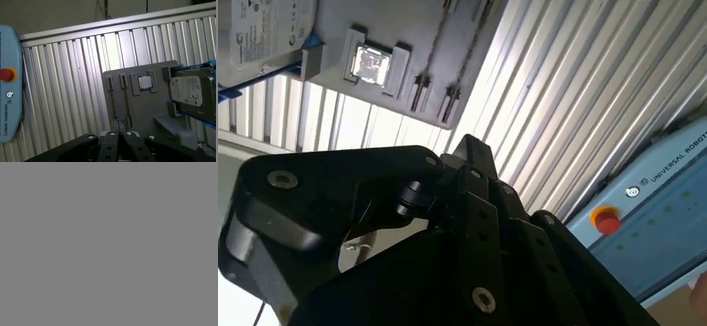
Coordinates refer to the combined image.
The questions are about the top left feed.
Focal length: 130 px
nearest to cam (the silver drive located at <190, 91>|the shiny square chip located at <145, 82>) - The silver drive.
point-to-point distance the silver drive located at <190, 91>–the grey holder located at <149, 107> - 4.6 in.
the desk located at <67, 95> to the shiny square chip located at <145, 82> straight line - 8.3 in.
